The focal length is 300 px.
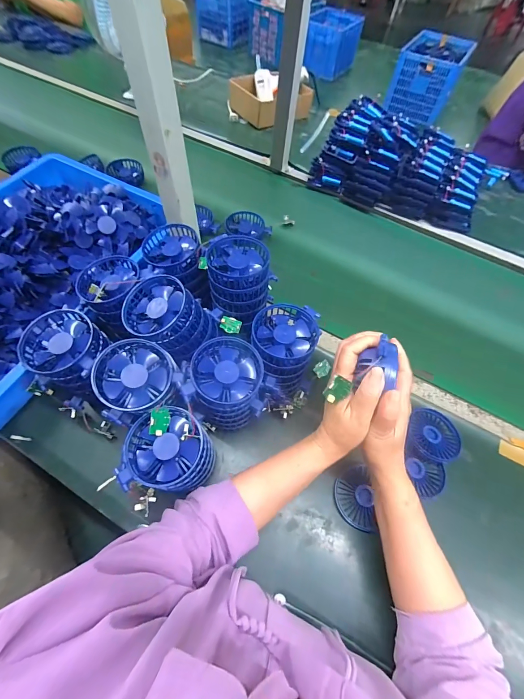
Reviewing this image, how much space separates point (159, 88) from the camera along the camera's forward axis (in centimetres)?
36.0

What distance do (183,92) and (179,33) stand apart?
114.4 cm

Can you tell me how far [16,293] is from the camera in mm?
476

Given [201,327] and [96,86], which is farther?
[96,86]

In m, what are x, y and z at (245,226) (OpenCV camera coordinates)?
(-0.038, -0.277, 0.687)

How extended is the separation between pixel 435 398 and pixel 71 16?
182.1 cm

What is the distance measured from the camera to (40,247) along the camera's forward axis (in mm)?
511

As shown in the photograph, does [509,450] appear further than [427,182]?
No

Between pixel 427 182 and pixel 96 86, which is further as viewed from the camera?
pixel 96 86

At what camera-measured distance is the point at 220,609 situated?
0.24 m

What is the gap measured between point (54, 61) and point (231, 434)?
1.54 m

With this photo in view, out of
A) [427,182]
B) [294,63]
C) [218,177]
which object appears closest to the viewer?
[294,63]

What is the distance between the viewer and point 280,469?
1.228 ft

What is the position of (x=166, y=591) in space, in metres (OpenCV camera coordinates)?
(-0.072, 0.183, 0.231)

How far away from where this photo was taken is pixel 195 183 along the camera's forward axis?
2.575 ft

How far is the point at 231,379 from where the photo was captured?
0.38 meters

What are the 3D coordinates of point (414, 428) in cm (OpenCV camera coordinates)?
(24.3, 12.5, 48.3)

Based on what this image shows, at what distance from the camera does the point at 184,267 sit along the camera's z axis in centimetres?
46.2

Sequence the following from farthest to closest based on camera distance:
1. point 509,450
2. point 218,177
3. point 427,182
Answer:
1. point 218,177
2. point 427,182
3. point 509,450

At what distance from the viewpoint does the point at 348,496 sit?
0.45 meters

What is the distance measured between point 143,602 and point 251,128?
109.8 centimetres

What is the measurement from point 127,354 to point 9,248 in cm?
28.8

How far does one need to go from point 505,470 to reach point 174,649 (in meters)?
0.52
